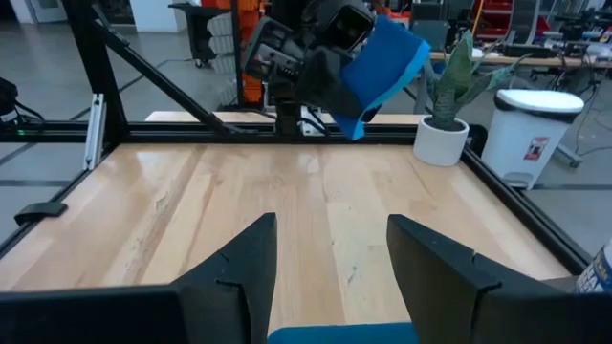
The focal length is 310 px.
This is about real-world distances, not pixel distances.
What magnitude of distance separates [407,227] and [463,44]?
0.49m

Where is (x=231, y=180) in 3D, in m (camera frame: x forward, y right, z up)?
(0.555, -0.136, -0.013)

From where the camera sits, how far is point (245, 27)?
2533 millimetres

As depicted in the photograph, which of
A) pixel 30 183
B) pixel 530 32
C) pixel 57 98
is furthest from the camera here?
pixel 530 32

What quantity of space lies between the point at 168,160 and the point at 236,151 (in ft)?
0.44

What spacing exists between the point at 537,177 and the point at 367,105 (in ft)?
7.48

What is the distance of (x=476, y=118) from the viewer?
3127 mm

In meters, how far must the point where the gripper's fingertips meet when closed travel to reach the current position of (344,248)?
0.33

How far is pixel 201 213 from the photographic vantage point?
474 mm

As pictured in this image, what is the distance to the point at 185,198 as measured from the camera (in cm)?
50.3

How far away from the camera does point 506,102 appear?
1844 mm

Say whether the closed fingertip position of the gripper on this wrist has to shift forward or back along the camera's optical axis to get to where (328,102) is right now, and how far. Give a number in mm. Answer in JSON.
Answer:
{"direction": "forward", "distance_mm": 198}

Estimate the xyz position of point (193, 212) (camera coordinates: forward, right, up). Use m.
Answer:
(0.473, -0.175, -0.061)

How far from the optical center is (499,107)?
190.3cm

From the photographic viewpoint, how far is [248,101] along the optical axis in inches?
106.65

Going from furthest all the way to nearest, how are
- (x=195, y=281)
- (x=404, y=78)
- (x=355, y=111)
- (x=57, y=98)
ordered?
(x=57, y=98)
(x=355, y=111)
(x=404, y=78)
(x=195, y=281)

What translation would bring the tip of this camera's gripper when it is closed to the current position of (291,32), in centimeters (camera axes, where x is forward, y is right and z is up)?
(18.3, -2.6, 15.1)

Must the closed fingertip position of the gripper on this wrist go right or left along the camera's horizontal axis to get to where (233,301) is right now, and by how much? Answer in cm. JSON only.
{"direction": "left", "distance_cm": 2.4}

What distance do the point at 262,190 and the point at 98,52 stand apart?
0.40 meters

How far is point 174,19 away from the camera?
4.71 m

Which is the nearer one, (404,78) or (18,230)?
(404,78)

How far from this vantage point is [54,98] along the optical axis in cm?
294.7

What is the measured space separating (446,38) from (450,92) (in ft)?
6.14

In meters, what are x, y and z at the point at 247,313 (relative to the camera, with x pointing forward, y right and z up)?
(0.064, -0.013, -0.029)

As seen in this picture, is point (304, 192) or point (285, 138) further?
point (285, 138)

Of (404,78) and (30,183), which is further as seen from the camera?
(30,183)

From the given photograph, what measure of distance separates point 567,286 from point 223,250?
32.7 cm
